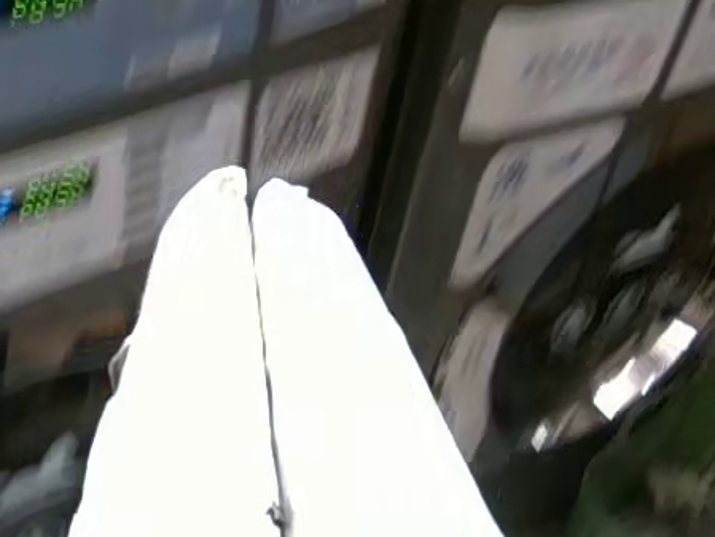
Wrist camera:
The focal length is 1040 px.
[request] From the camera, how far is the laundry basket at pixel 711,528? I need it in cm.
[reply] 162.6
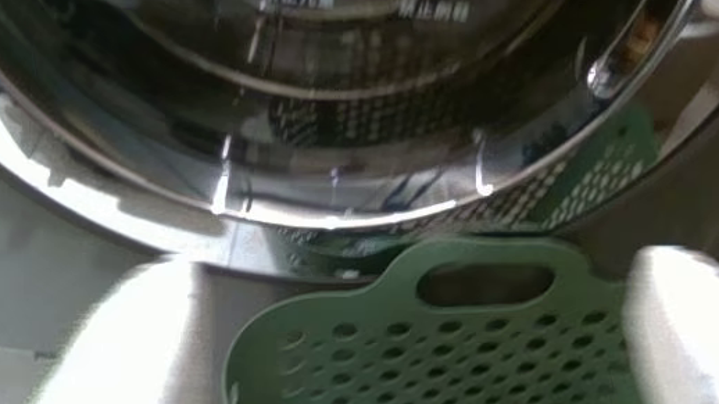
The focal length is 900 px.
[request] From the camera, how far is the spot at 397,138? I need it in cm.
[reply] 58.0
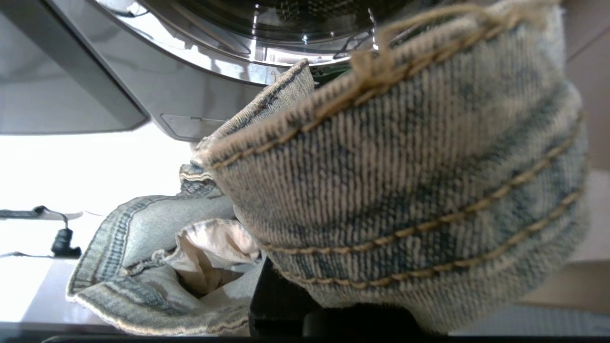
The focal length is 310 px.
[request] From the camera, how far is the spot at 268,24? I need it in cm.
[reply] 42.0
